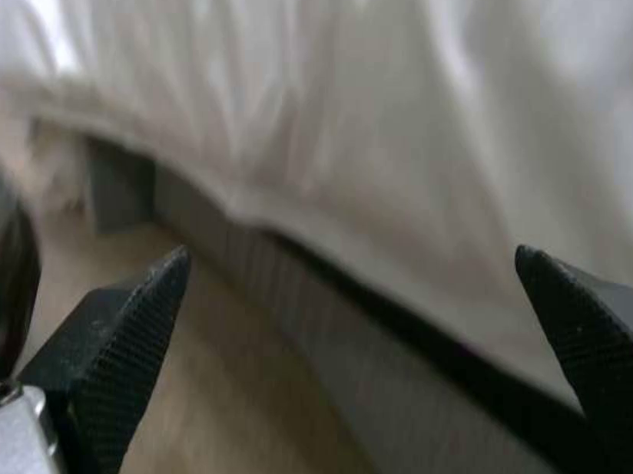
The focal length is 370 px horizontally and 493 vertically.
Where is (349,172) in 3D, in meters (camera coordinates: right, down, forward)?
(0.026, -0.037, 0.290)

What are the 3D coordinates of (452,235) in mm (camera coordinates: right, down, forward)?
(92, -1, 250)

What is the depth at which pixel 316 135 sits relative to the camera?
29.7 cm

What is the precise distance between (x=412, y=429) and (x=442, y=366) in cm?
8.2

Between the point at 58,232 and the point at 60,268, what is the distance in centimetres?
10.0

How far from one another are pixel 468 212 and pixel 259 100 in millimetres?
186

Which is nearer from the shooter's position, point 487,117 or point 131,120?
point 487,117

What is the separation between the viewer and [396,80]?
0.248 m

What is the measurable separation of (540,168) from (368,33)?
4.94 inches

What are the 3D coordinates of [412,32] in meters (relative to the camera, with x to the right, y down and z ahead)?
(0.061, -0.097, 0.236)

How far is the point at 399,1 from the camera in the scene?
23.7cm

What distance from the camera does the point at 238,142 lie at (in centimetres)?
35.4

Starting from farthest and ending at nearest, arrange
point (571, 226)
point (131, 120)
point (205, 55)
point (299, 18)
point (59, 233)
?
point (59, 233) → point (131, 120) → point (205, 55) → point (299, 18) → point (571, 226)

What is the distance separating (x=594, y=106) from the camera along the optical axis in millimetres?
190

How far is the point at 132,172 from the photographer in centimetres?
73.0

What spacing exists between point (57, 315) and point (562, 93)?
26.39 inches

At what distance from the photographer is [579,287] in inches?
3.73

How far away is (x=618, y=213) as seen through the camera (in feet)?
0.624

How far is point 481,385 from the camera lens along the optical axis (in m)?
0.315

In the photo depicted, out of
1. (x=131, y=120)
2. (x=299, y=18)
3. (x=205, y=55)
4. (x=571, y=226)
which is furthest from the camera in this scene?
(x=131, y=120)

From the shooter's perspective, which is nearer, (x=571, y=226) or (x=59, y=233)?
(x=571, y=226)

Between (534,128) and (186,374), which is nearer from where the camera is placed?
(534,128)
